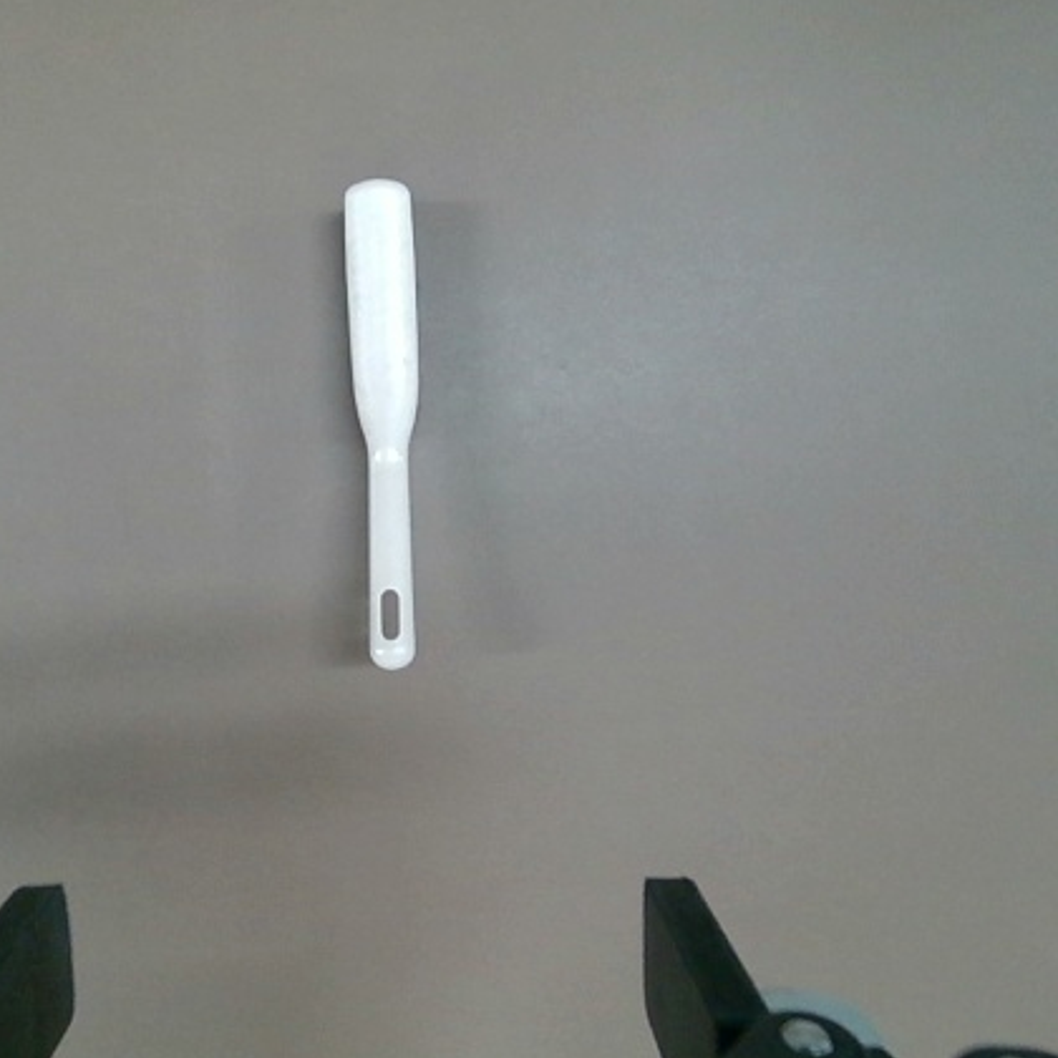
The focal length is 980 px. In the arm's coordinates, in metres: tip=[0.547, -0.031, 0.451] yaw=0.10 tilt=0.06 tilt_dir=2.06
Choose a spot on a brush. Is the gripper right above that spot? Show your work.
Brush: at (384, 414)
Spot straight below the gripper: (411, 610)
Offset right in the image: about -0.015 m
Offset up in the image: about 0.109 m
Image right, in the arm's axes = (cos(yaw), sin(yaw)) = (cos(0.10), sin(0.10)) = (0.995, 0.100)
Image up, in the arm's axes = (-sin(yaw), cos(yaw)) = (-0.100, 0.995)
Move = offset right * image right + offset up * image up = -0.015 * (0.995, 0.100) + 0.109 * (-0.100, 0.995) = (-0.026, 0.107) m
Goal = tip + move = (0.547, -0.031) + (-0.026, 0.107) = (0.521, 0.076) m
Distance to move = sqrt((-0.026)^2 + 0.107^2) = 0.110 m
Lined up (within 0.02 m)? 0.110 >= 0.02, so no
